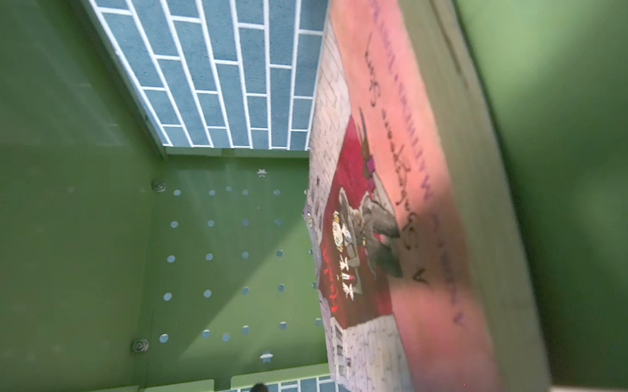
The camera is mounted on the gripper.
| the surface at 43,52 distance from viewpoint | 16.3cm |
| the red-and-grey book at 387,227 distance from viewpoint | 9.0cm |
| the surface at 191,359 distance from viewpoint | 21.8cm |
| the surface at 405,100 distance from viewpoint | 7.3cm |
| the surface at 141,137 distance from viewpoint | 26.2cm |
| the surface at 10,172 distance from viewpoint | 13.9cm |
